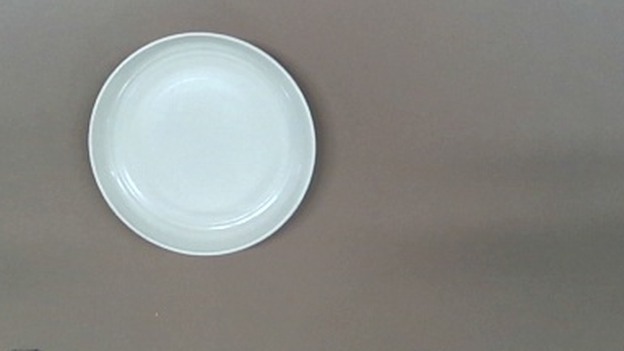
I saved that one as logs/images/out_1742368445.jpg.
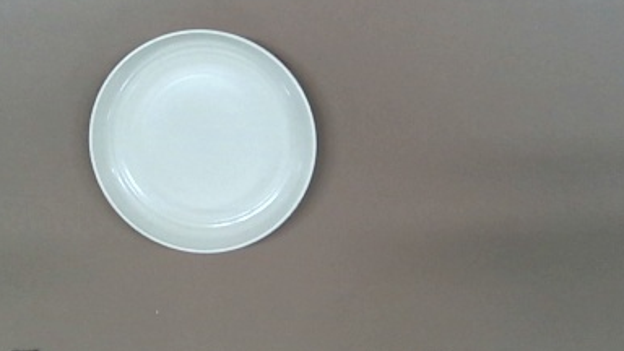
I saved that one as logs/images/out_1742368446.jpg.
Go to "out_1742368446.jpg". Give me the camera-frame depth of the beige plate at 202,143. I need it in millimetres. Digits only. 566
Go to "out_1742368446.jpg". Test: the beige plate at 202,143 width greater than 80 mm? yes
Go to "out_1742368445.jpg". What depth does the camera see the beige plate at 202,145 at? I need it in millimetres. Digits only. 567
